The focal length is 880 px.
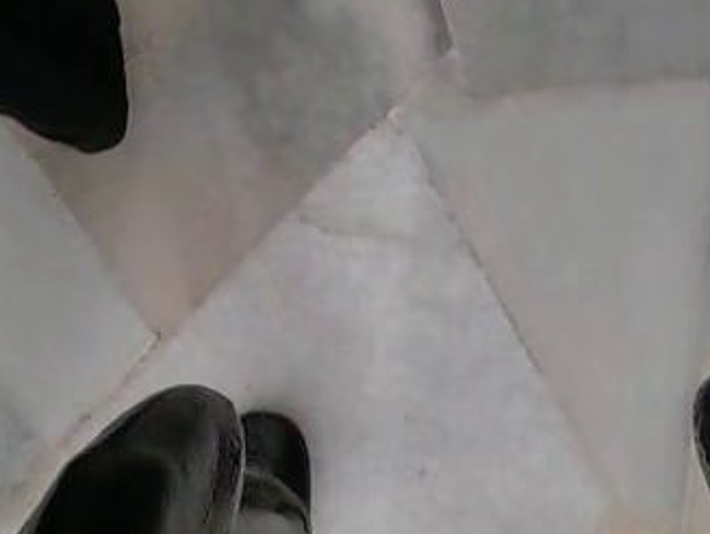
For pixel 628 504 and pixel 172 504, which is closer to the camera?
pixel 172 504

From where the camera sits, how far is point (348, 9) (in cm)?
63.9

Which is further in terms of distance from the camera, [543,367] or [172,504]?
[543,367]

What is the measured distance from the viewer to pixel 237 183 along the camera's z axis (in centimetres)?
63.0

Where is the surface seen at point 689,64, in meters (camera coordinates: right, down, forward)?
(0.237, -0.142, 0.646)

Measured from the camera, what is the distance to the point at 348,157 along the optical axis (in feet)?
2.077

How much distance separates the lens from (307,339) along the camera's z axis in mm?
626

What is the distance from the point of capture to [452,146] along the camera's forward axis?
0.636m

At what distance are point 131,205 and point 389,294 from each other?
0.193m

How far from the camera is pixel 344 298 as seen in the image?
62.8 centimetres

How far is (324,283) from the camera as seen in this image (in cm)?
62.8

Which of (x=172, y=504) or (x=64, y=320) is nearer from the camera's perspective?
(x=172, y=504)

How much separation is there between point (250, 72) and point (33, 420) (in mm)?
292

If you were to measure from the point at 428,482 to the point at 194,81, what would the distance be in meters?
0.331

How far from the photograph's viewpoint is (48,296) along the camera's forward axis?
62.2 centimetres

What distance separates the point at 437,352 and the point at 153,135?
0.253 metres

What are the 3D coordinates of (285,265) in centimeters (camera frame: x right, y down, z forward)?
(-4.9, 0.0, 62.8)

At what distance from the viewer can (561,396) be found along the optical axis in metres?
0.630

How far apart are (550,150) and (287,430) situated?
27.1 centimetres

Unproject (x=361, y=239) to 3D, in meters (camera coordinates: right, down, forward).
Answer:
(0.004, -0.018, 0.630)

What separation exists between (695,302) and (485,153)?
186 mm
